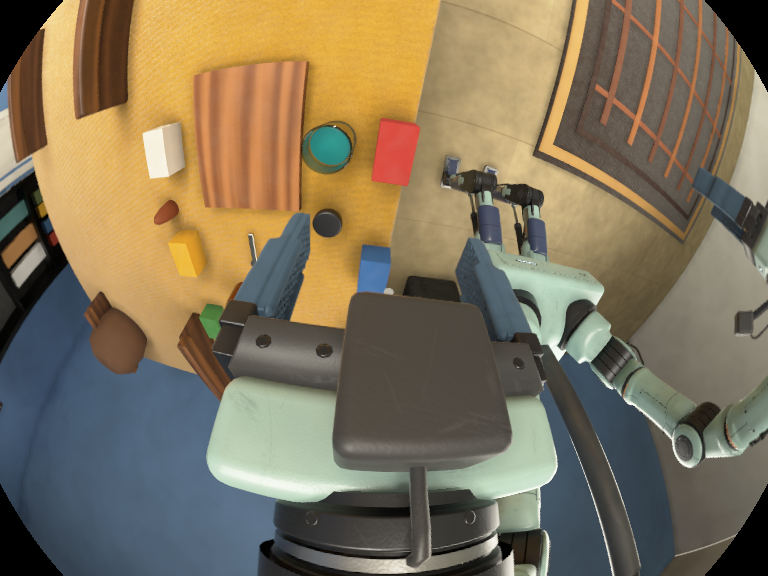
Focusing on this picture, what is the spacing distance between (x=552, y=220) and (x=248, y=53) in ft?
5.180

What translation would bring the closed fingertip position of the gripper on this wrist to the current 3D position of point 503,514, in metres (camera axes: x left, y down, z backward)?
(-0.139, 0.296, -0.045)

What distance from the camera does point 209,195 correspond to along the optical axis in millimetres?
426

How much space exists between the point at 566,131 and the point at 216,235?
150.2 centimetres

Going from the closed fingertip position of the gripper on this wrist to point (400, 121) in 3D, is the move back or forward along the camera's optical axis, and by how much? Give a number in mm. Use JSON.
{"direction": "forward", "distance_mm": 201}

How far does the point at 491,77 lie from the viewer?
0.797 m

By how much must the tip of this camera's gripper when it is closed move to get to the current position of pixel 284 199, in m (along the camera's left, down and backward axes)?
(0.191, -0.140, -0.292)

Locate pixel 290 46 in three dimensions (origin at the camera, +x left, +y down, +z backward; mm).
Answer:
(151, -390, -270)

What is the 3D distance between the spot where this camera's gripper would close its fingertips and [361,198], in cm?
34.9

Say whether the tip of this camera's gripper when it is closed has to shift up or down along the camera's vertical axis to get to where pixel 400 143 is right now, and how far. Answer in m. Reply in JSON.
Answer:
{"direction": "up", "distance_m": 0.189}

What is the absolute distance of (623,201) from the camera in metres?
1.100

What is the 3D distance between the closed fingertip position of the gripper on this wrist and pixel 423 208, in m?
1.184

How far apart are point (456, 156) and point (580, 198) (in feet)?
2.702

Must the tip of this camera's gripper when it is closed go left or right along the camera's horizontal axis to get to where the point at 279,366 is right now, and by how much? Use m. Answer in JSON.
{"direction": "left", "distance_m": 0.030}

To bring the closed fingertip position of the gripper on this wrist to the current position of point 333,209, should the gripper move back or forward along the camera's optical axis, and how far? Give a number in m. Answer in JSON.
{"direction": "forward", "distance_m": 0.299}

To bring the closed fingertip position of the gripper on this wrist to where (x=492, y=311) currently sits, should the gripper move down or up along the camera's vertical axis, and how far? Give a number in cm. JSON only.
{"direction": "down", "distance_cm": 3.8}

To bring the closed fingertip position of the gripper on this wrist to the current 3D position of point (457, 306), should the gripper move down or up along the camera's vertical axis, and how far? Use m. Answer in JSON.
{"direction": "down", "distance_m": 0.032}

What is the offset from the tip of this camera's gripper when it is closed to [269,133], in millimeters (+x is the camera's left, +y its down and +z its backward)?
(198, -237, -204)

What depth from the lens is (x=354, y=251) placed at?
1.816 ft

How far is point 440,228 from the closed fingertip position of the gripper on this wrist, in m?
1.254
